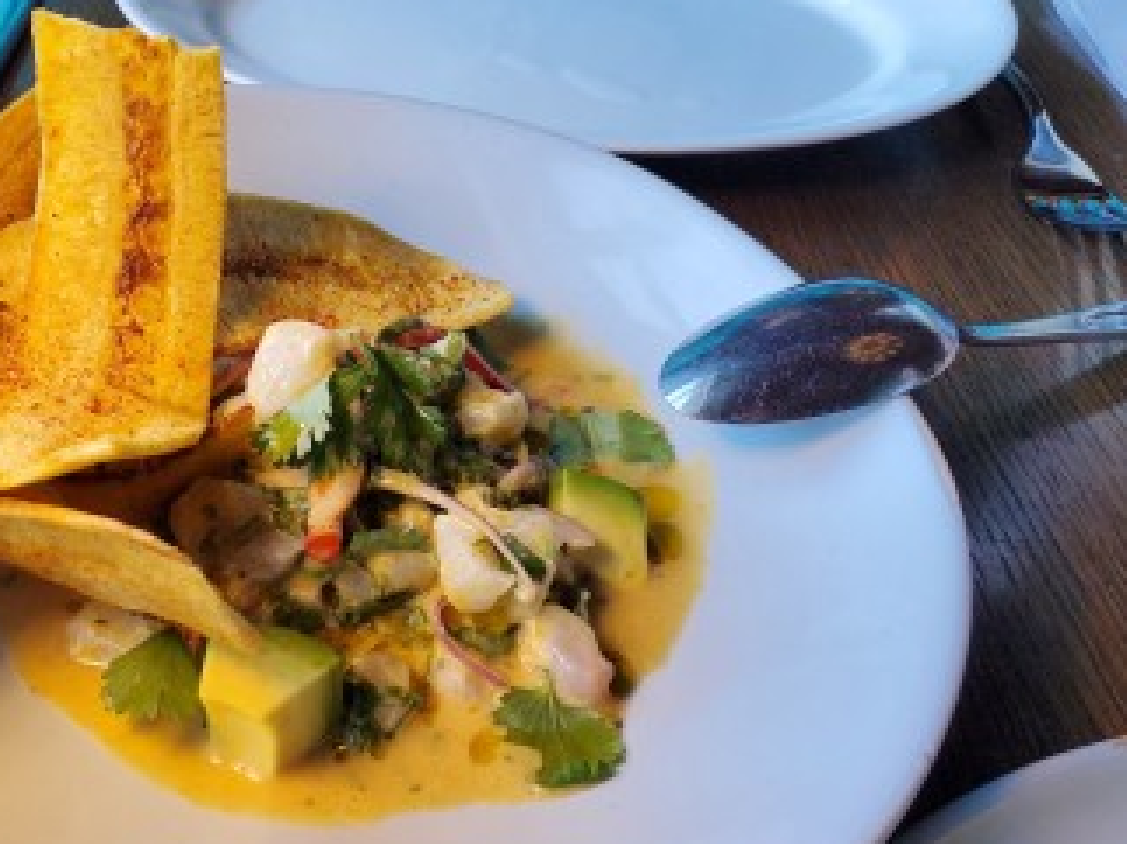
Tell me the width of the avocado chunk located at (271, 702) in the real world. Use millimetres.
approximately 28 mm
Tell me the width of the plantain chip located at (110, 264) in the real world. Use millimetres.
approximately 40 mm
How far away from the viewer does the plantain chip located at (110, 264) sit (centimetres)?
approximately 50 cm
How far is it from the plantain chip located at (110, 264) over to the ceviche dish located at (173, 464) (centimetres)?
approximately 5 cm
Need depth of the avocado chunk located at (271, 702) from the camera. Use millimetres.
approximately 454 mm
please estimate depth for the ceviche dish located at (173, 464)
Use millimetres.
approximately 510 mm
